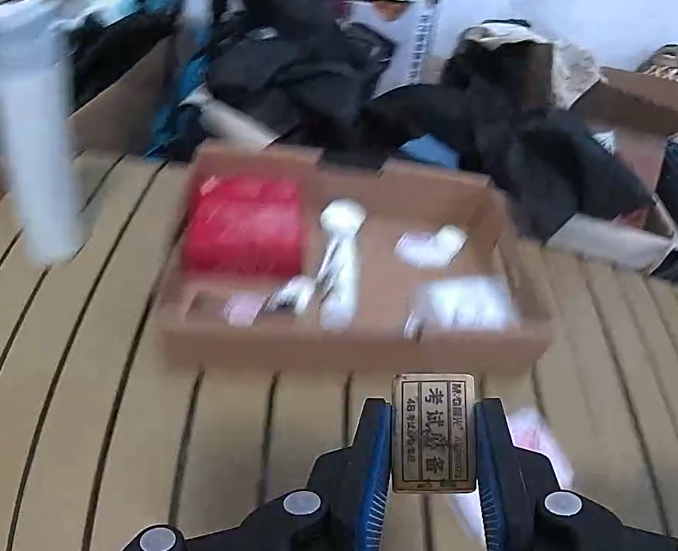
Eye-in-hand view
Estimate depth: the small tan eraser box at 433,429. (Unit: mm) 111 mm.
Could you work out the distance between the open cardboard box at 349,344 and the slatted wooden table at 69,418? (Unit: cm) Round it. 22 cm.
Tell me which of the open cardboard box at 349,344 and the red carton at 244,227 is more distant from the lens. The red carton.
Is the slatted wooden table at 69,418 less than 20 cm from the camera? No.
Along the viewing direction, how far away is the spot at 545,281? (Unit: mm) 511 mm.
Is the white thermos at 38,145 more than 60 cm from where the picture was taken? No.
